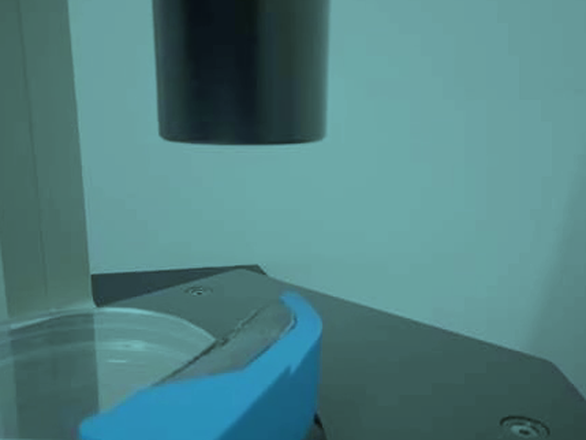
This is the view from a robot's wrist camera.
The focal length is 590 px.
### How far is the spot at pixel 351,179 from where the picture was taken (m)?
I'd say 0.602 m.

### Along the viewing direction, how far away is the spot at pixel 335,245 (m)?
Roughly 0.623 m.

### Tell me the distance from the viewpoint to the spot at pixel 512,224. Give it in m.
Looks like 0.533 m.

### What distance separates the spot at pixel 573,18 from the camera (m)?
Close to 0.486 m.

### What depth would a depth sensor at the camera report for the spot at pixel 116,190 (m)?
It's about 0.673 m away.

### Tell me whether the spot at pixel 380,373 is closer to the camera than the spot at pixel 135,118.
Yep

